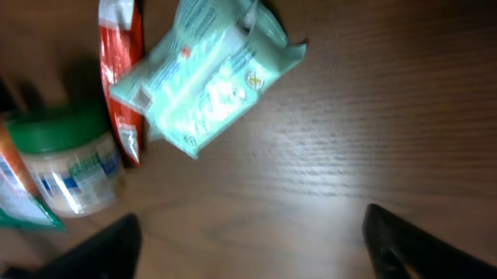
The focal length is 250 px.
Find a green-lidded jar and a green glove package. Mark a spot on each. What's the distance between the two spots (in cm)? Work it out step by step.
Green-lidded jar: pixel (60, 136), depth ~ 18.1 cm
Green glove package: pixel (223, 54), depth ~ 14.0 cm
Gap across the image ~ 12.9 cm
Depth gap = 18.1 - 14.0 = 4.1 cm
Straight-line distance = sqrt(gap across the image**2 + depth gap**2) = sqrt(12.9**2 + 4.1**2) = 13.5 cm
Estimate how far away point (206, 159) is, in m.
0.220
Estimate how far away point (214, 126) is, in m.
0.176
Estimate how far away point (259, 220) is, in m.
0.233
